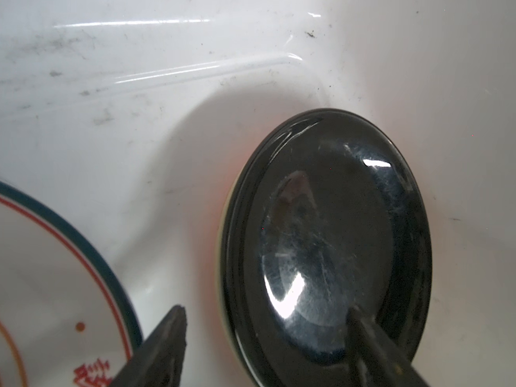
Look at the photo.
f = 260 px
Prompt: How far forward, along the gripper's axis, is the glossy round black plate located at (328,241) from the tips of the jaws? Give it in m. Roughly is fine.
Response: 0.05

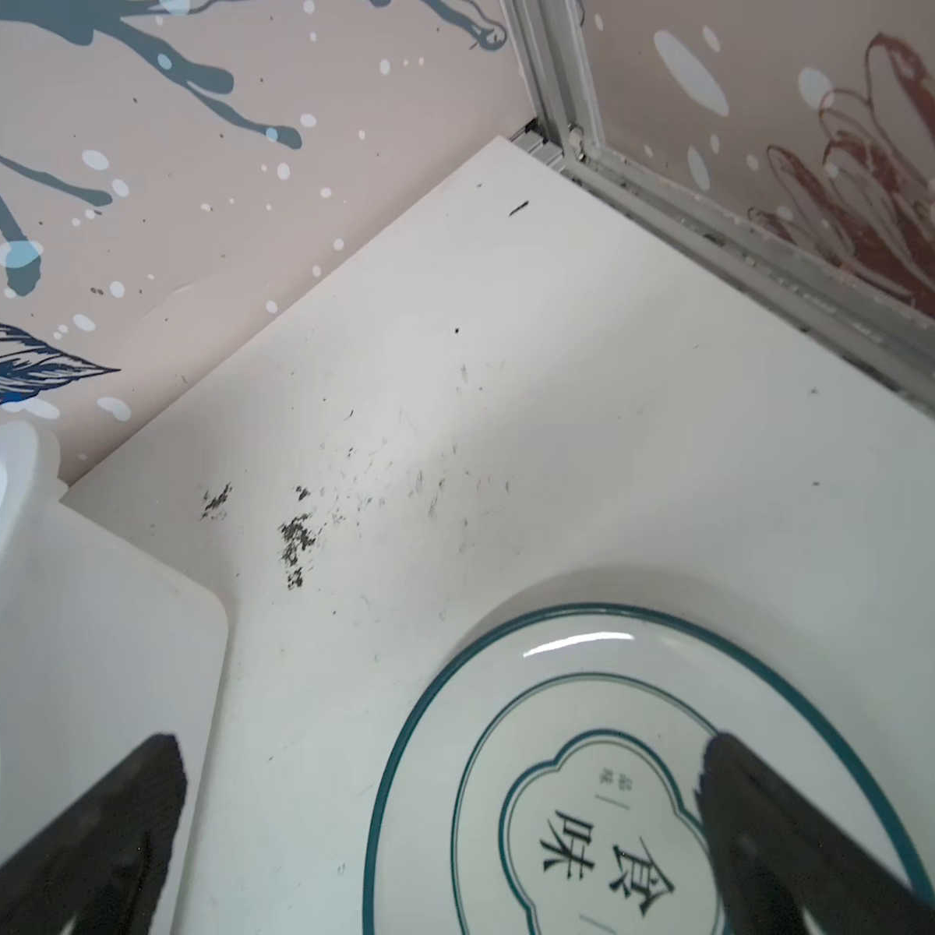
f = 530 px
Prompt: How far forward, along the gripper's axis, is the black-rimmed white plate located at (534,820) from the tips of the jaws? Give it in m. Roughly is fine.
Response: 0.06

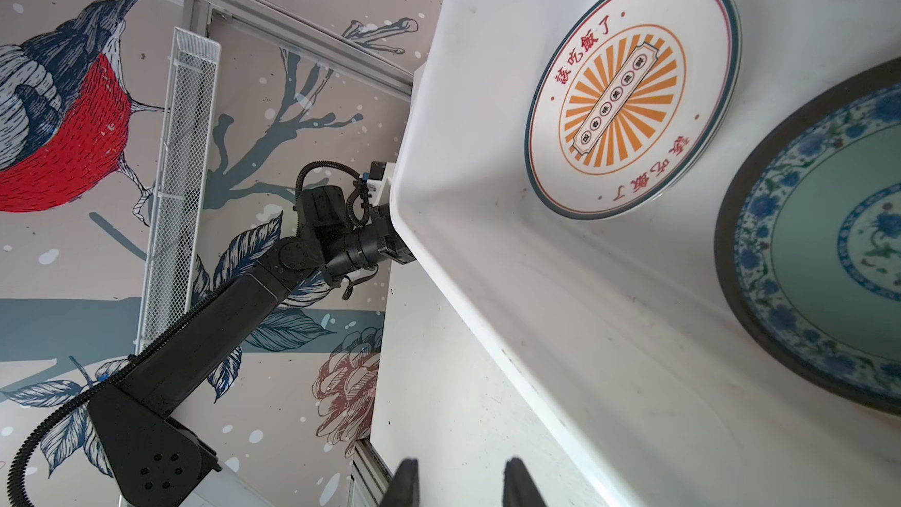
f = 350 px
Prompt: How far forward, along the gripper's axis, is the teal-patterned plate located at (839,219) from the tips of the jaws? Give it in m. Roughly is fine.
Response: 0.11

